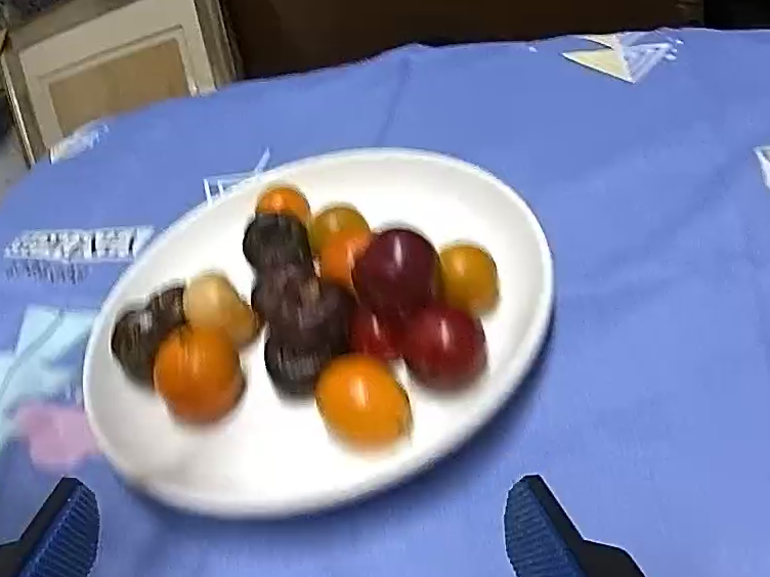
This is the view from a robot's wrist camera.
With the camera turned upside down around its lens axis, which side of the red fruit located at x=444, y=345 would the dark brown fruit located at x=274, y=238 be on, right or left?
[A] left
[B] right
Answer:
[B]
To bring the dark brown fruit located at x=274, y=238 into the middle of the view after focusing on the red fruit located at x=444, y=345, should I tell the operator to pan left or right?
[A] right
[B] left
Answer:
[B]
Which direction, left or right, would you tug the white oval plate located at x=268, y=460 to get it nearer the middle of the image?
[A] left
[B] right
Answer:
[B]
If a printed copy of the photo were rotated by 180 degrees twice, where would the white oval plate located at x=268, y=460 be, left or right?
[A] left
[B] right
Answer:
[A]
